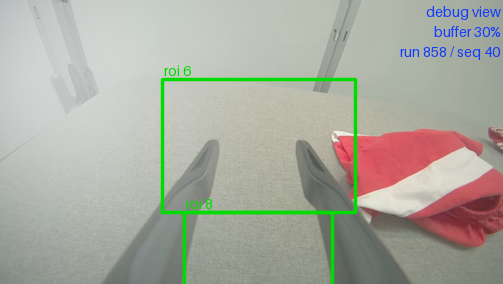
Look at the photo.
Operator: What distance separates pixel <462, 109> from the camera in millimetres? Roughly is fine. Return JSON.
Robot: {"estimate_mm": 774}
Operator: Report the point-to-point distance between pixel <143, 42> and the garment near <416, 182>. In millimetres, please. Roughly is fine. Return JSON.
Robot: {"estimate_mm": 834}
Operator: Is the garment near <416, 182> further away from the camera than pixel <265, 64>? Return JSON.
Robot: {"estimate": false}
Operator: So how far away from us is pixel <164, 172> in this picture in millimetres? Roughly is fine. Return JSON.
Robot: {"estimate_mm": 221}
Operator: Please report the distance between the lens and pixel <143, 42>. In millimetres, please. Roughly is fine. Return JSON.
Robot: {"estimate_mm": 675}
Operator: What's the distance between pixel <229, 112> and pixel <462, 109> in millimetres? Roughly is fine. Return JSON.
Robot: {"estimate_mm": 1028}
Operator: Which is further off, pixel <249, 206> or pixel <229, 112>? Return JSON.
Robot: {"estimate": "pixel <229, 112>"}
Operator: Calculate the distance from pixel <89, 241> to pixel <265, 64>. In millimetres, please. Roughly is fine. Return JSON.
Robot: {"estimate_mm": 667}
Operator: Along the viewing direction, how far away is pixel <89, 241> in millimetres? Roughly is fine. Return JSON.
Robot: {"estimate_mm": 160}
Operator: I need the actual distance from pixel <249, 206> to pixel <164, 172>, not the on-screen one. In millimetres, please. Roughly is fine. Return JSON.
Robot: {"estimate_mm": 107}
